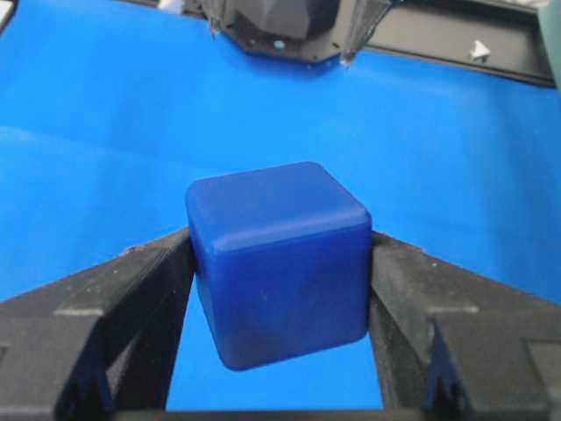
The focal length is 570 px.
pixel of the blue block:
(278, 260)
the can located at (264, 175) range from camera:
no can visible
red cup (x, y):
no red cup in this image
